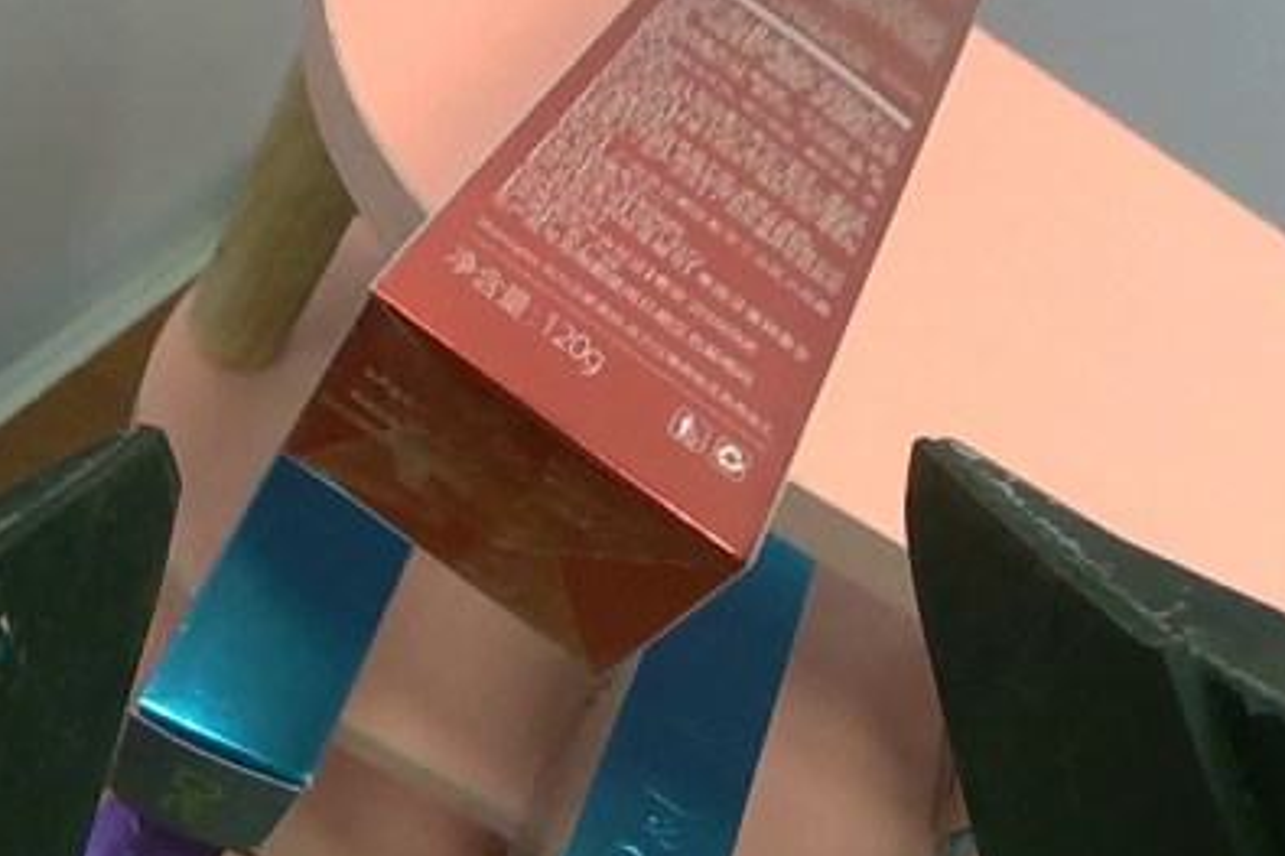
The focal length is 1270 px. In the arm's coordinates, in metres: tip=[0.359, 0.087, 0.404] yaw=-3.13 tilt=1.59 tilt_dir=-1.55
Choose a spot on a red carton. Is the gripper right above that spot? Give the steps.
Red carton: pixel (567, 392)
Going straight down, the gripper lands at: (530, 475)
Gap right in the picture ≈ 0.002 m
Gap up in the picture ≈ 0.009 m
Picture right, in the arm's axes = (cos(yaw), sin(yaw)) = (cos(-3.13), sin(-3.13)) = (-1.000, -0.012)
Picture up, in the arm's axes = (-sin(yaw), cos(yaw)) = (0.012, -1.000)
Move = gap right × picture right + gap up × picture up = 0.002 × (-1.000, -0.012) + 0.009 × (0.012, -1.000) = (-0.002, -0.009) m
Target = tip + move = (0.359, 0.087) + (-0.002, -0.009) = (0.357, 0.078) m
Length of the move = √((-0.002)² + (-0.009)²) = 0.009 m
Lined up (within 0.02 m)? 0.009 < 0.02, so yes
